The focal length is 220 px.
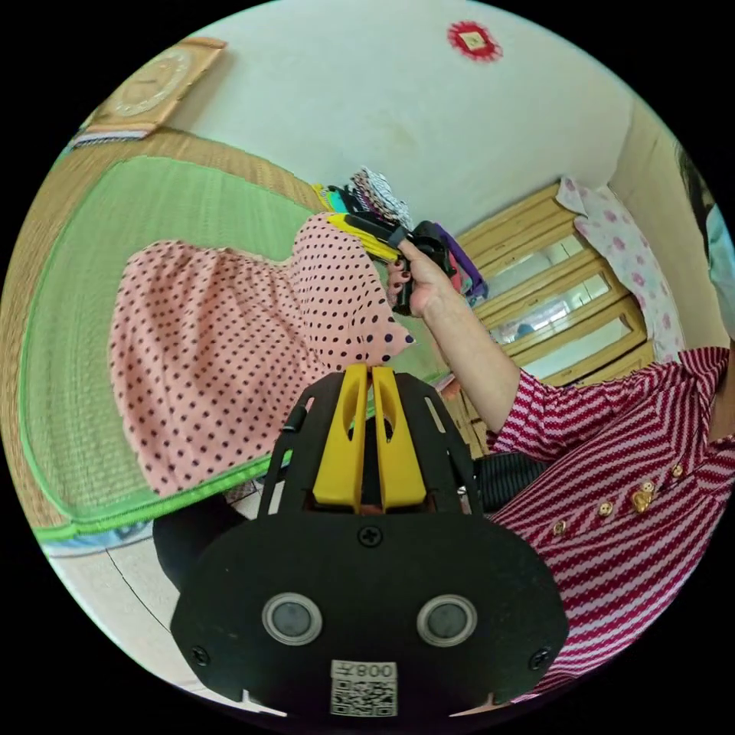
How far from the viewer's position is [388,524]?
50 mm

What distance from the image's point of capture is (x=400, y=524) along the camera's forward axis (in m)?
0.050

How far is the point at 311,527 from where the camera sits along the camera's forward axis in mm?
48
